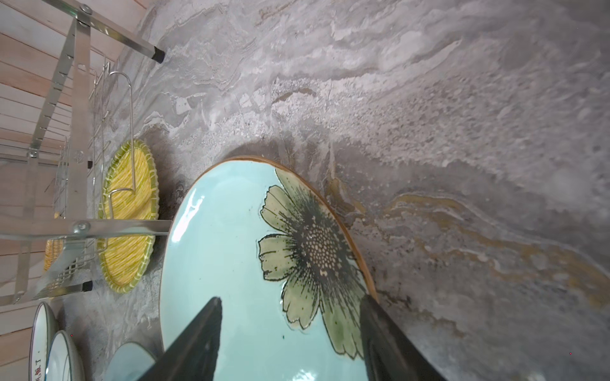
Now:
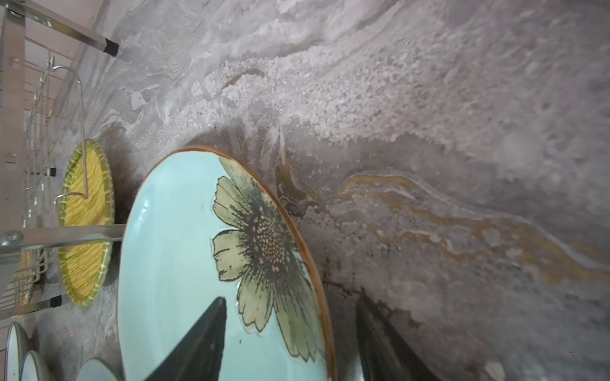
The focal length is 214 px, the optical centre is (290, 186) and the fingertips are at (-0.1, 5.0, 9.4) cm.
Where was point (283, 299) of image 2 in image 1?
[330, 301]
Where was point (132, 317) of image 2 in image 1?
[173, 306]
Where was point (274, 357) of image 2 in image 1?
[319, 353]
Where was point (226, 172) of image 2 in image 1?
[280, 182]
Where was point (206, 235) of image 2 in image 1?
[252, 237]
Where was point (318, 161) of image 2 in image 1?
[367, 178]
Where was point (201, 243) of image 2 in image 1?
[246, 244]
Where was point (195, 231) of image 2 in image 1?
[240, 233]
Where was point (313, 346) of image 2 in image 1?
[360, 345]
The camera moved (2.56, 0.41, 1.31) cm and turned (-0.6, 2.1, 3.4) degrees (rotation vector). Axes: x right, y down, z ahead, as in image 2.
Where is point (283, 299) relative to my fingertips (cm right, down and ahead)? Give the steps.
In image 1: (330, 301)
Lens distortion: small
With the camera's turn undone = (330, 301) rotated by (0.6, -2.1, -3.4) degrees = (328, 295)
Shift in x = 328 - 283 = 45 px
Pixels from centre = 328 - 290 = 38 px
Depth = (focal length * move right - pixels from centre * move ahead) / shift = (214 * 2.56 - 38 * 1.31) / 45 = (547.84 - 49.78) / 45 = 498.06 / 45 = 11.1 cm
Right of the camera: about -0.3 cm
Down from the camera: about 5.5 cm
From the fingertips = (right, down, depth) - fingertips = (-0.3, 5.5, 11.1) - (-0.1, 5.0, 9.4) = (-0.2, 0.5, 1.7) cm
Would closing now pinch that exact spot? maybe
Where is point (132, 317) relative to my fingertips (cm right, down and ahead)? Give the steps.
In image 1: (173, 306)
Lens distortion: small
With the camera's turn undone = (173, 306) rotated by (0.6, -2.1, -3.4) degrees = (171, 313)
Shift in x = 171 - 132 = 39 px
Pixels from centre = 171 - 290 = -119 px
Depth = (focal length * move right - pixels from centre * move ahead) / shift = (214 * 2.56 - (-119) * 1.31) / 39 = (547.84 - (-155.89)) / 39 = 703.73 / 39 = 18.0 cm
Right of the camera: about -13.3 cm
Down from the camera: about 10.3 cm
From the fingertips = (right, down, depth) - fingertips = (-13.3, 10.3, 18.0) - (-0.1, 5.0, 9.4) = (-13.2, 5.3, 8.6) cm
Would closing now pinch that exact spot? no
